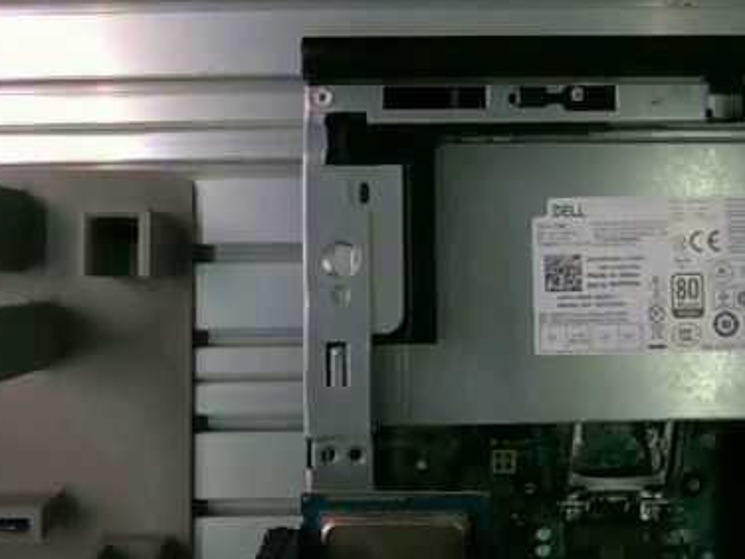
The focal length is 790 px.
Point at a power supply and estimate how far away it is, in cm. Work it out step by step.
Pixel: (629, 274)
Opposite edges: (623, 131), (623, 419)
Size in the image = 419 - 131 = 288 px
True size ~ 7.8 cm
Depth = focal length * true size / size in the image = 790 * 7.8 / 288 = 21.4 cm
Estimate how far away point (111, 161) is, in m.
0.370
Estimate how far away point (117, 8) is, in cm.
37.2
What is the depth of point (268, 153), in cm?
37.1
